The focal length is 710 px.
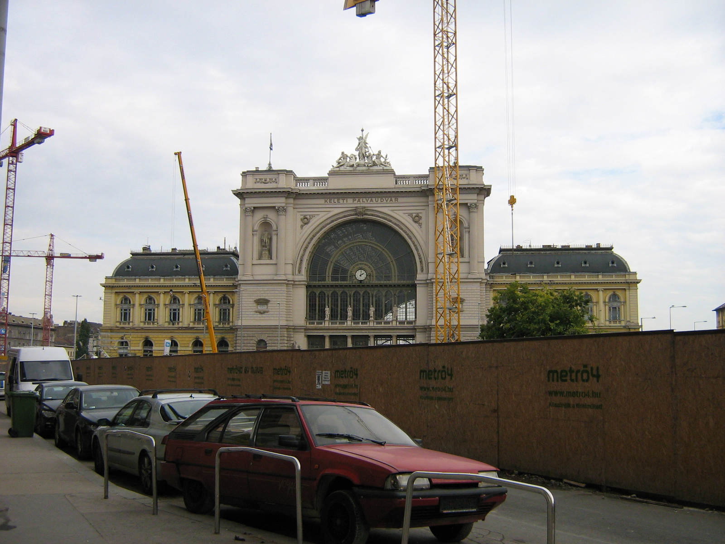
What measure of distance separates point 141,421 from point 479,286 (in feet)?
200

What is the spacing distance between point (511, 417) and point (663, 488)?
354 cm

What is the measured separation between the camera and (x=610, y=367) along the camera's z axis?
12602mm

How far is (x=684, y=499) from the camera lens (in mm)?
11148

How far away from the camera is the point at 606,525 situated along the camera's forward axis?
32.2 feet

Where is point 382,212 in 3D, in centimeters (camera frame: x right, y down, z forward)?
(209, -613, 7388)

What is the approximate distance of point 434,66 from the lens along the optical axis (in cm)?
7050

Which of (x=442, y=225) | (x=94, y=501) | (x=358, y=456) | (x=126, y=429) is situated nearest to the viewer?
(x=358, y=456)

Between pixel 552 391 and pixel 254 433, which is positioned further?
pixel 552 391

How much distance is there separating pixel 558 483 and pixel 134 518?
769 cm

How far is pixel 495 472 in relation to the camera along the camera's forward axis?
26.6ft

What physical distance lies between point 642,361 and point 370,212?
6253 centimetres

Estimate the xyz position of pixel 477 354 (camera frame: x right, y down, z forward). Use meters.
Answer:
(2.50, 1.79, 15.42)

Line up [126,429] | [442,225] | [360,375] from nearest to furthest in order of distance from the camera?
[126,429] → [360,375] → [442,225]

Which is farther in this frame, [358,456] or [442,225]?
[442,225]

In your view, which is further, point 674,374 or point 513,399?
point 513,399

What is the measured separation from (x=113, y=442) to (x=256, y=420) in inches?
220

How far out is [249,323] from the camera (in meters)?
75.1

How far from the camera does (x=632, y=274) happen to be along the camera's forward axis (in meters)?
79.6

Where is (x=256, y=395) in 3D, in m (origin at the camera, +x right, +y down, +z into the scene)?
(-1.48, 1.72, 9.91)

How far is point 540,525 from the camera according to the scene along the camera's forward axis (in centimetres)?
976

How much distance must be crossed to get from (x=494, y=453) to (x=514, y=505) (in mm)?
3485

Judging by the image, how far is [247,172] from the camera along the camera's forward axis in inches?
2995
